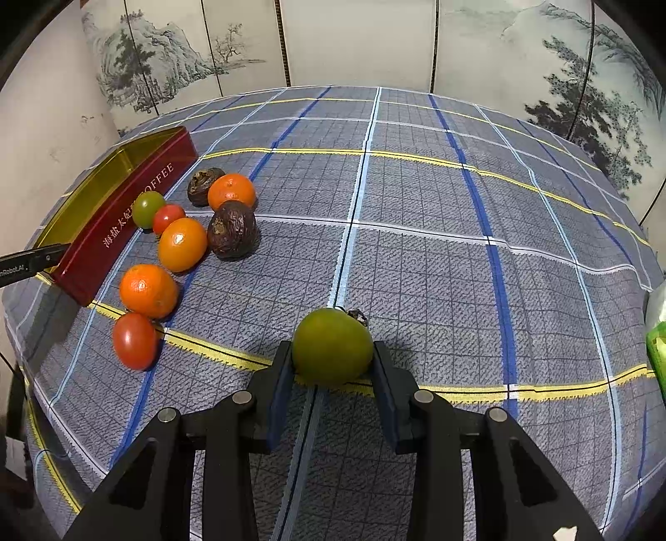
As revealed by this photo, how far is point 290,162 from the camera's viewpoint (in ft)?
0.777

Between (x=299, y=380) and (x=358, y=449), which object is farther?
(x=299, y=380)

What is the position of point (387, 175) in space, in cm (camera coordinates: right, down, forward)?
(5.1, -9.7, 21.3)

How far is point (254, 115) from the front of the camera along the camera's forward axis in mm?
347

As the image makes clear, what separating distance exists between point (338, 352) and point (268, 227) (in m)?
0.120

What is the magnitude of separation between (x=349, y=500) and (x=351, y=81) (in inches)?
38.09

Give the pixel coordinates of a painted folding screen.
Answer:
[366,45]

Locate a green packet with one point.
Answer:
(658, 349)

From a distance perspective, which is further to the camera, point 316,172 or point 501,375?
point 316,172

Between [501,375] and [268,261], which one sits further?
[268,261]

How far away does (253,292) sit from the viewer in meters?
0.152

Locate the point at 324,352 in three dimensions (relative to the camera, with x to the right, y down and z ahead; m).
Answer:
(-0.002, 0.027, 0.099)

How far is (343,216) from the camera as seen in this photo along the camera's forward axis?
0.185 m

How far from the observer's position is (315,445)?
4.04 inches

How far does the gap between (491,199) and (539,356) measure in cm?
14.5

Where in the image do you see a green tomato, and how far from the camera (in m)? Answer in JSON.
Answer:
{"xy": [331, 351], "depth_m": 0.099}

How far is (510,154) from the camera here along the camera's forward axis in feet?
0.815

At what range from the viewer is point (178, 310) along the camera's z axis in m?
0.146

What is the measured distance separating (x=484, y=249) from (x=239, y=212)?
0.170 metres

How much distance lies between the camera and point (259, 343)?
133mm
